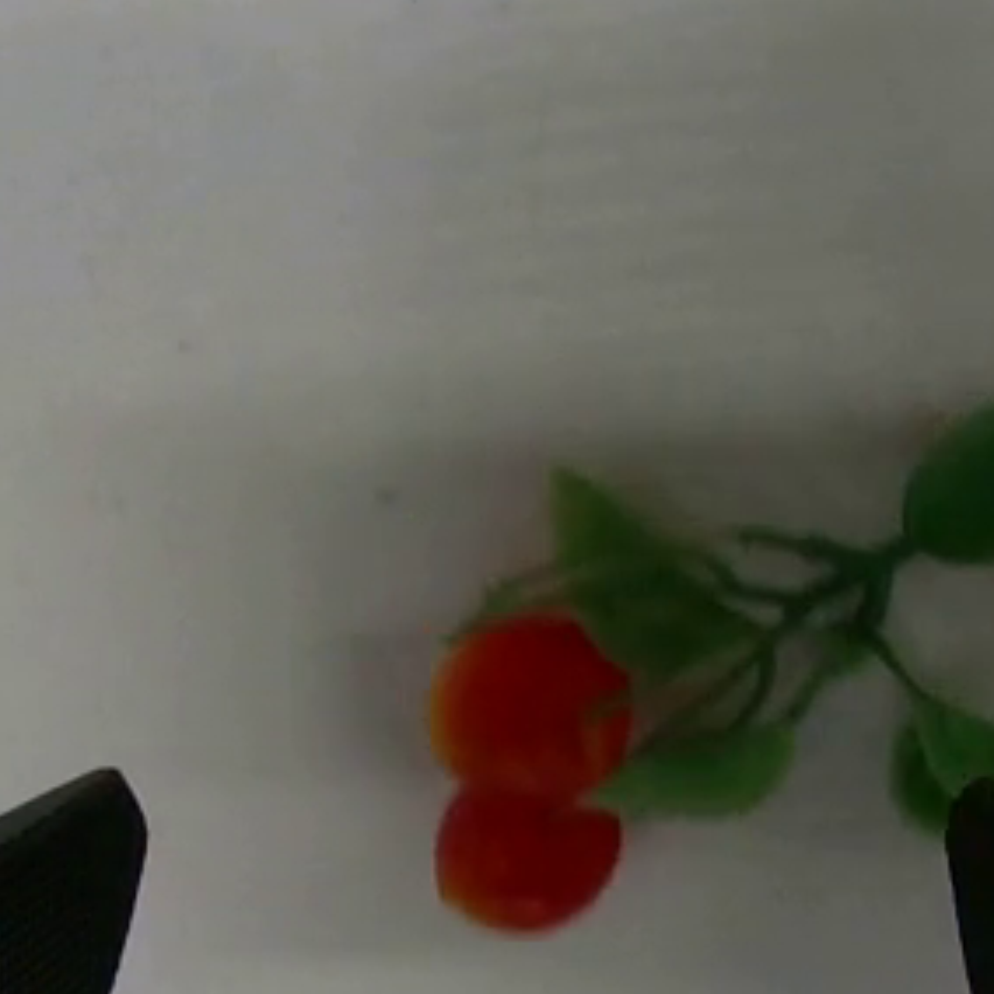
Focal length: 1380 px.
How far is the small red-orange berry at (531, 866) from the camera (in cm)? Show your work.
Actual size: about 2.2 cm
Endpoints: (434, 847), (606, 881)
Apparent size = sqrt((606 - 434)^2 + (881 - 847)^2) = 175 px
Depth = focal length * actual size / apparent size = 1380 * 2.2 / 175 = 17.3 cm
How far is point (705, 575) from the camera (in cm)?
16.6
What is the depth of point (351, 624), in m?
0.179
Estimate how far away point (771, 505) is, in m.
0.161
